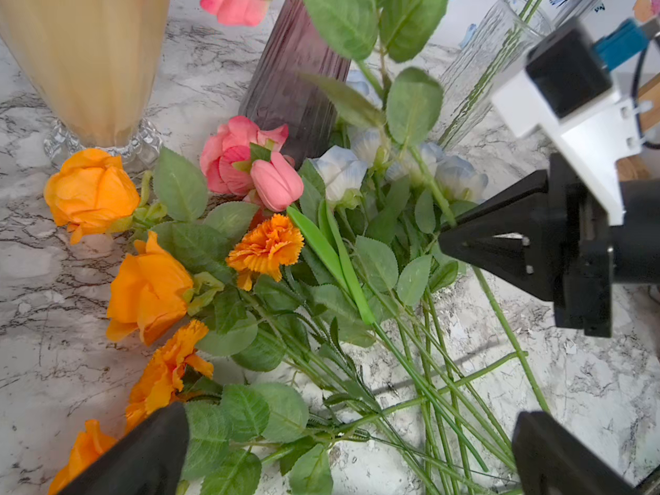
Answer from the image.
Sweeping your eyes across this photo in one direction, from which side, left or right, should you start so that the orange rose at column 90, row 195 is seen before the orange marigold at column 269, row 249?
Left.
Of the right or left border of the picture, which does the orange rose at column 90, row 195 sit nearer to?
Left.
